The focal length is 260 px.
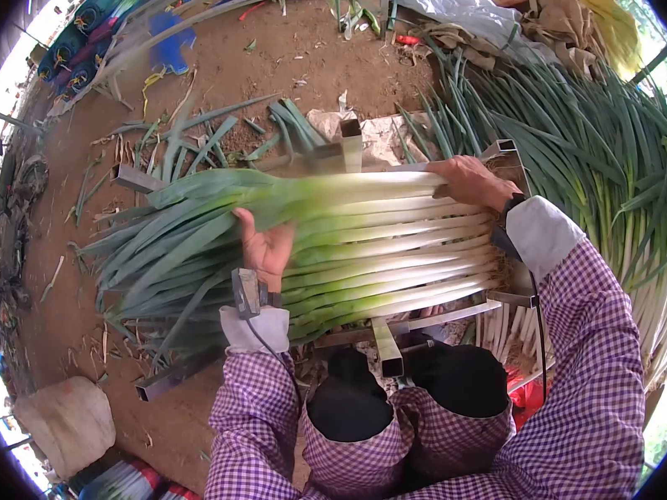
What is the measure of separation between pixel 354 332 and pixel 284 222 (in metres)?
0.258

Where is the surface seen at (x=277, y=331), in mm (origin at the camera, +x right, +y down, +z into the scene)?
(-81, 119, 354)

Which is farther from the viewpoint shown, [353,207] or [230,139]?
[230,139]

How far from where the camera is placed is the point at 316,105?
0.754m

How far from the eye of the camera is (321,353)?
2.245 ft

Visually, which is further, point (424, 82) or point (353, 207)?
point (424, 82)

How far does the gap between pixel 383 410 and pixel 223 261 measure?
1.256 feet

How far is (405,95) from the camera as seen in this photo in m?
0.730

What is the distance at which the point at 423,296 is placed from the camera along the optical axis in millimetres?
472

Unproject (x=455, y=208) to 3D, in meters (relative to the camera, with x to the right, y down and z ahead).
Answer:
(0.248, -0.083, 0.474)

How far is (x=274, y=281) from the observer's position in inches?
15.57

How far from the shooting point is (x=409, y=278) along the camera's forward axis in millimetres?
476

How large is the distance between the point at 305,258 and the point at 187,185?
254mm

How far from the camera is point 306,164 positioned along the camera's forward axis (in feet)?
2.477

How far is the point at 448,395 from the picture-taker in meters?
0.258

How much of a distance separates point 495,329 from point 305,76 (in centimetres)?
106.3

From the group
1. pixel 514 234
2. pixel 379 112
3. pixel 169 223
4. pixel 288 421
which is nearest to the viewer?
pixel 514 234

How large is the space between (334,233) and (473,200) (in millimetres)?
255

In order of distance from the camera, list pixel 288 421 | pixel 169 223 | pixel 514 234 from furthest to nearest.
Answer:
pixel 169 223
pixel 288 421
pixel 514 234

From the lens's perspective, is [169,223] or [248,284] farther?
[169,223]

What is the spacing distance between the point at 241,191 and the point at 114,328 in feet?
3.333

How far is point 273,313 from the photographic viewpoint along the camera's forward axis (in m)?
0.365

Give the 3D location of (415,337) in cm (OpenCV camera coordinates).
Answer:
(21.5, 23.2, 62.6)
